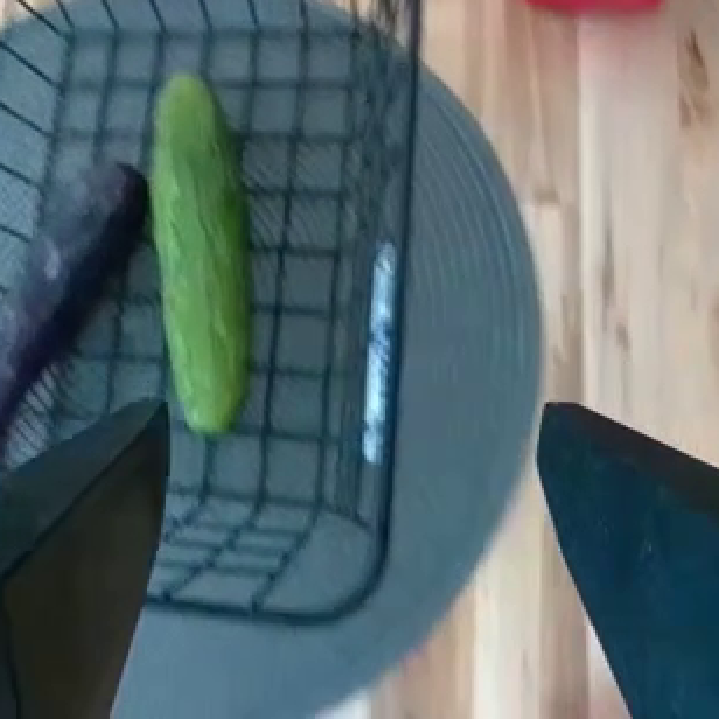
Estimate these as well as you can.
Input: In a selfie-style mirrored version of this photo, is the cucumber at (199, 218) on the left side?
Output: No.
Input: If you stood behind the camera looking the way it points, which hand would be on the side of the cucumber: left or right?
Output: Left.
